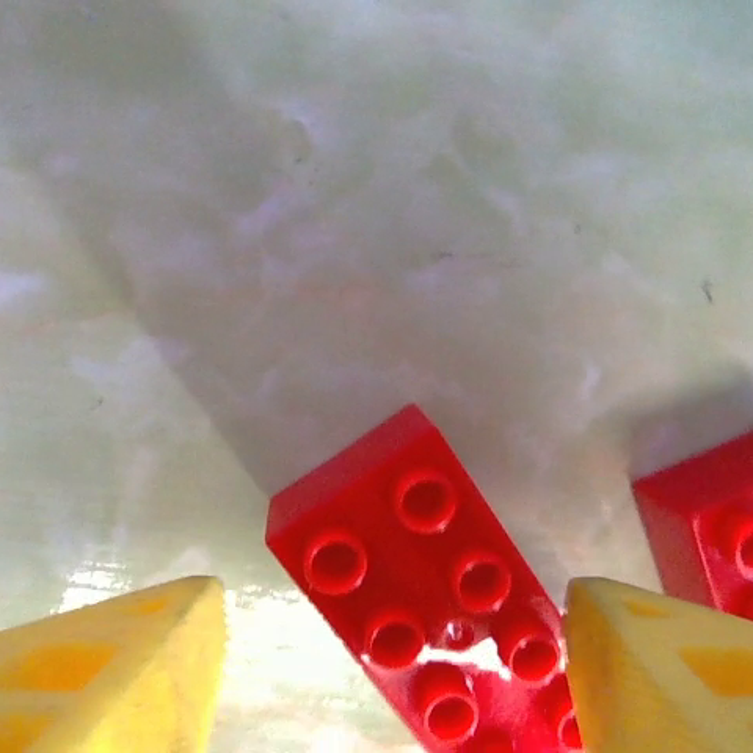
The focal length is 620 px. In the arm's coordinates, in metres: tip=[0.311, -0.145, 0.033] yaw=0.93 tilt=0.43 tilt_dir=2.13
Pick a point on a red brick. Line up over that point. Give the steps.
Red brick: at (418, 567)
Where the gripper would land: (390, 562)
Offset right in the picture ≈ 0.005 m
Offset up in the picture ≈ -0.001 m
Picture right, in the arm's axes = (cos(yaw), sin(yaw)) = (cos(0.93), sin(0.93)) = (0.598, 0.802)
Picture up, in the arm's axes = (-sin(yaw), cos(yaw)) = (-0.802, 0.598)
Move = offset right × picture right + offset up × picture up = 0.005 × (0.598, 0.802) + (-0.001) × (-0.802, 0.598) = (0.004, 0.003) m
New position = tip + move = (0.311, -0.145) + (0.004, 0.003) = (0.315, -0.142) m
Length of the move = √(0.004² + 0.003²) = 0.005 m
Already lined up (within 0.02 m)? 0.005 < 0.02, so yes
